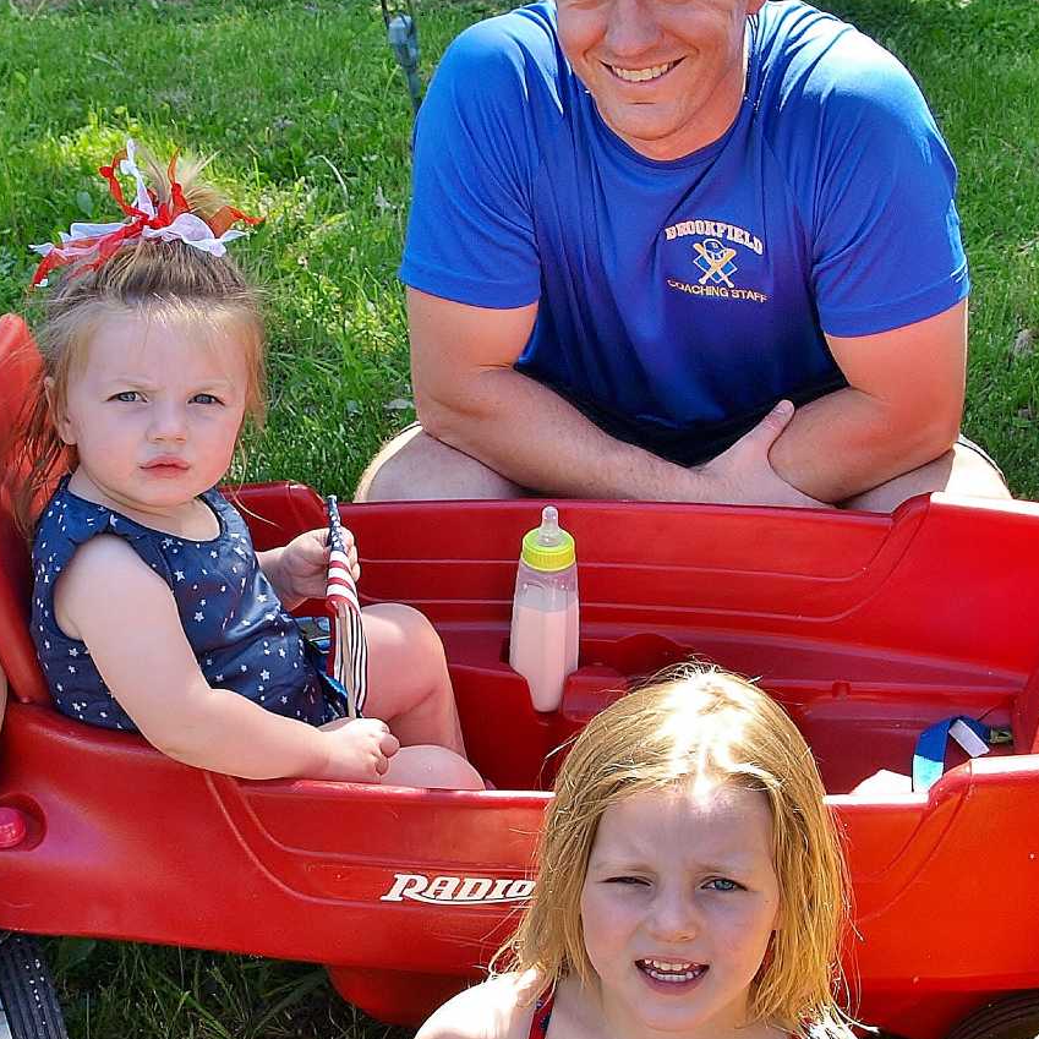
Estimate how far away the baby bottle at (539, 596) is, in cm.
258.8
